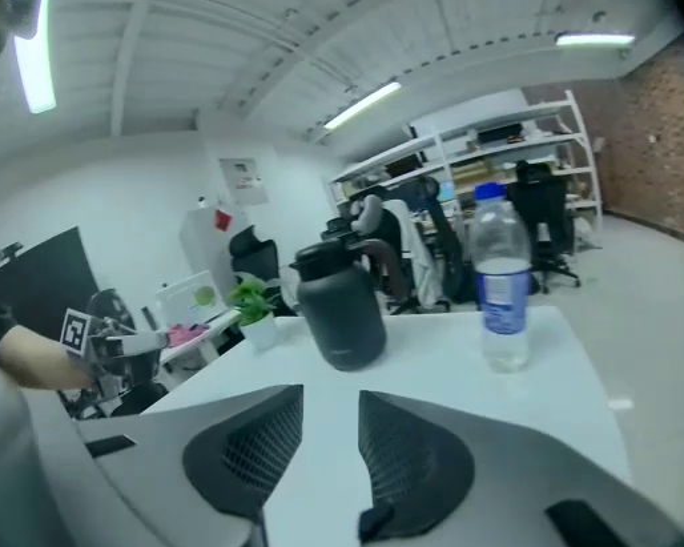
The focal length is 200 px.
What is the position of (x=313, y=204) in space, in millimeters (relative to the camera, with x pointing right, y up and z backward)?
(-468, 1156, -3251)

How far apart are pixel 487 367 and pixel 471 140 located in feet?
10.70

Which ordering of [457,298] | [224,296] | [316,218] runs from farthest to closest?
[316,218] > [224,296] > [457,298]

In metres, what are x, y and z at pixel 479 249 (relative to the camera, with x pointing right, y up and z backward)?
(0.152, 0.029, -0.199)

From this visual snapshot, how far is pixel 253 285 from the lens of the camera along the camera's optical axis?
1.571ft

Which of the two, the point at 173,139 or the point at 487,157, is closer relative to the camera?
the point at 173,139

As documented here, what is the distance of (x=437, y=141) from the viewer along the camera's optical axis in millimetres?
2377

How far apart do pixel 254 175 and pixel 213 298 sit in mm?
2263

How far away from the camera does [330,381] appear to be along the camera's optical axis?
31.2 cm

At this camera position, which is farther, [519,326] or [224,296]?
[224,296]

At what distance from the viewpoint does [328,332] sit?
12.04 inches

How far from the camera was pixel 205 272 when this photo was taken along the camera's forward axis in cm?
94.5

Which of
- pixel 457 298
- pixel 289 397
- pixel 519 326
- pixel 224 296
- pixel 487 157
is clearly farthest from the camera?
pixel 487 157

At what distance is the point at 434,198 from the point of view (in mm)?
1094

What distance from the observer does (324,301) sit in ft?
0.96

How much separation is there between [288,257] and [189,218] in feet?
4.25

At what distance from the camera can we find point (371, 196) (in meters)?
1.30

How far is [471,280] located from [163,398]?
1.45m

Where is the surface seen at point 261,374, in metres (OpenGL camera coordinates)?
(-0.176, -0.220, -0.387)

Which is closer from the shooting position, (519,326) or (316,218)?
(519,326)

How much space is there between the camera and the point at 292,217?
2632 mm

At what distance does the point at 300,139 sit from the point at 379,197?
2897mm

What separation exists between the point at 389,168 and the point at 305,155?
2163 millimetres
